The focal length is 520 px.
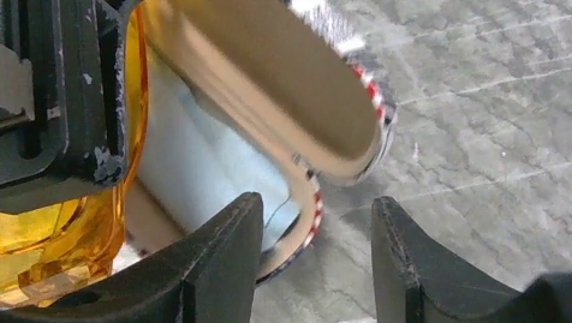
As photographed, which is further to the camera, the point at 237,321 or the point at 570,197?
the point at 570,197

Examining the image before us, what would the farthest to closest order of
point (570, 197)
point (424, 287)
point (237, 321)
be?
point (570, 197), point (237, 321), point (424, 287)

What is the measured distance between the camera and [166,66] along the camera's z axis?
20.4cm

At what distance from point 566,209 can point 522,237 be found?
1.8 centimetres

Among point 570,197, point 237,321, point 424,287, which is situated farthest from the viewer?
point 570,197

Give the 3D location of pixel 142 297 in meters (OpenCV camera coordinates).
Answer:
(-0.021, 0.020, 0.080)

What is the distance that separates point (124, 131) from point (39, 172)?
0.020 metres

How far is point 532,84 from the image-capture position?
0.179 m

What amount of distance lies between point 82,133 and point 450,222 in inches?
5.54

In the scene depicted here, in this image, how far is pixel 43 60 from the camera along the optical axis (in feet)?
0.251

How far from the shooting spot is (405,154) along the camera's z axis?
0.188 metres

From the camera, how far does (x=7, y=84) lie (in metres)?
0.070

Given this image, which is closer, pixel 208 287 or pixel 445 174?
pixel 208 287

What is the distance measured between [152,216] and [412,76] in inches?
4.35

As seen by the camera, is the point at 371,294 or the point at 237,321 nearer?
the point at 237,321

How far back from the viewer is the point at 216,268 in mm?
98

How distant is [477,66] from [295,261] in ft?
0.322

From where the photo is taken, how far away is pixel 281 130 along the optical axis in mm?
175

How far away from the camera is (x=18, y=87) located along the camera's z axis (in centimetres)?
7.2

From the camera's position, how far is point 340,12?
0.197 m

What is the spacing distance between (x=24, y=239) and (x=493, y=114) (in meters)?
0.150

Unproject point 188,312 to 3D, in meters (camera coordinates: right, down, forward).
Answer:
(-0.014, 0.023, 0.081)

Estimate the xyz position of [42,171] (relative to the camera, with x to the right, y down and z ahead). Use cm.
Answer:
(-3.2, 0.1, 7.2)
